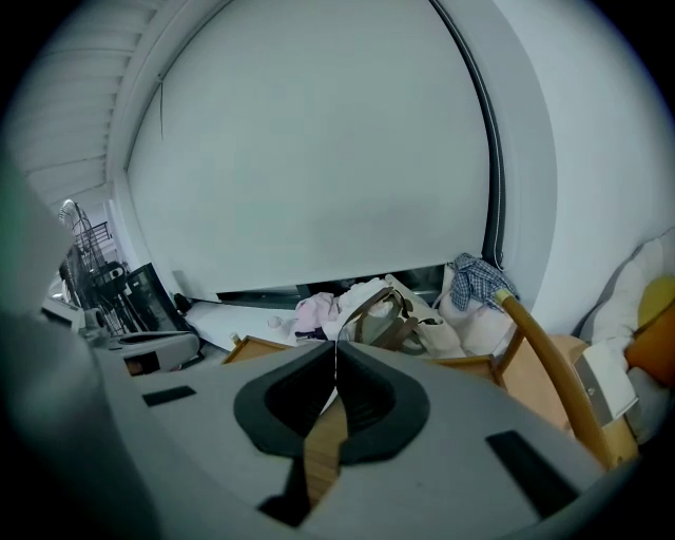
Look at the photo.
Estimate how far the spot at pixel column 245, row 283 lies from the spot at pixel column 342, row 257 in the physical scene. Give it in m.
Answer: Best guess: 0.620 m.
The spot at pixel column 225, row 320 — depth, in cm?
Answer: 109.3 cm from the camera.
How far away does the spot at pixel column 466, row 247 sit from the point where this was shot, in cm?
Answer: Its depth is about 56.0 cm.
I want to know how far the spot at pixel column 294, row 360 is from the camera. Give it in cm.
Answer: 7.7 cm or so.
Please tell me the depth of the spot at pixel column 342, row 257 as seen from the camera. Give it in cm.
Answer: Its depth is about 68.3 cm.
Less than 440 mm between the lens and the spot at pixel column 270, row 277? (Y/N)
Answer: N
